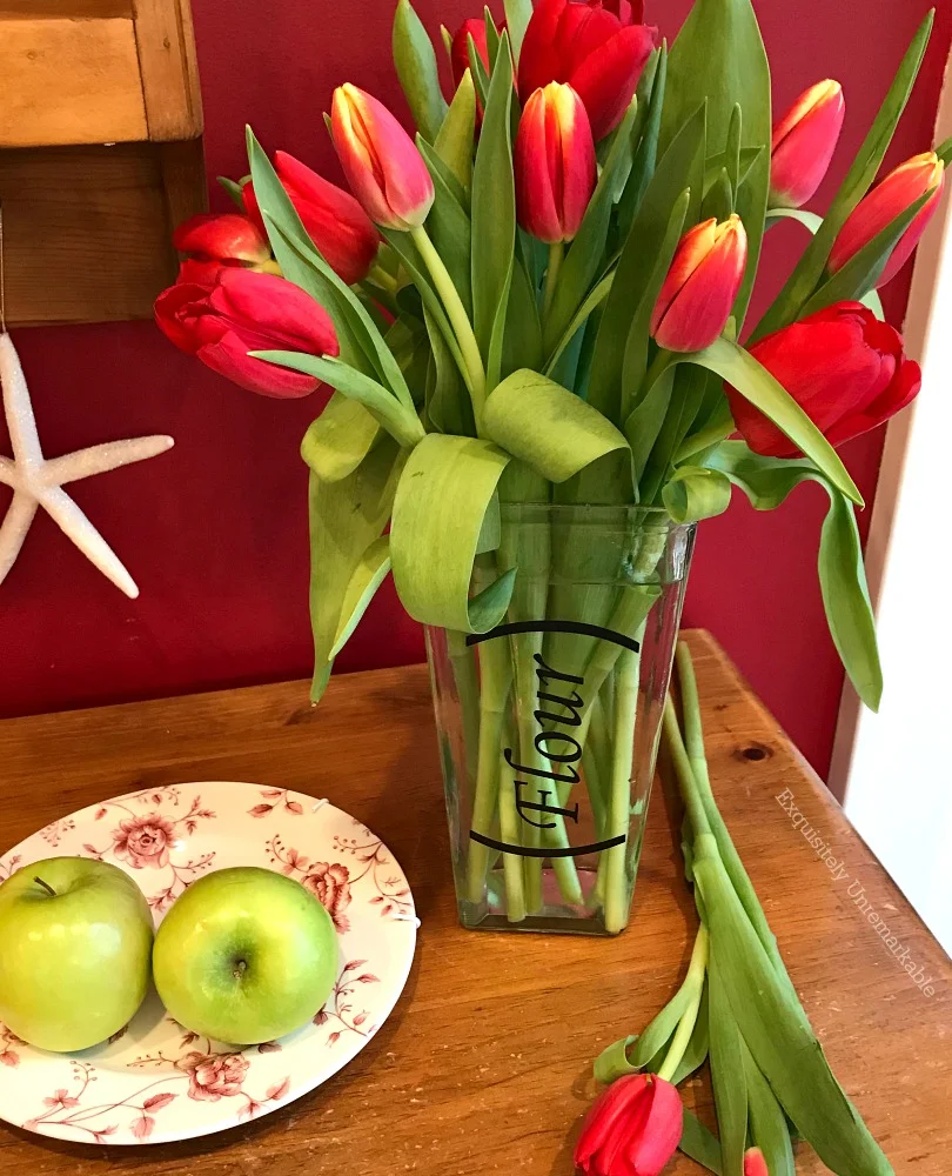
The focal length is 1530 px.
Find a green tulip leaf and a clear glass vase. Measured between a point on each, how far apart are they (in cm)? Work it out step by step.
Green tulip leaf: pixel (494, 220), depth ≈ 60.5 cm
Clear glass vase: pixel (561, 715), depth ≈ 69.3 cm
Offset in the image plane ≈ 20.5 cm
Depth offset = 69.3 − 60.5 = 8.8 cm
Straight-line distance = √(offset in the image plane² + depth offset²) = √(20.5² + 8.8²) = 22.3 cm
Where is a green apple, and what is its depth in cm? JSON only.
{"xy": [246, 955], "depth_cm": 66.9}
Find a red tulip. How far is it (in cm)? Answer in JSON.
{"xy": [830, 378], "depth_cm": 55.6}
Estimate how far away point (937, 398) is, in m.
0.945
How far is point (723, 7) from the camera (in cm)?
61.0
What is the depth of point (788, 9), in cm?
83.6
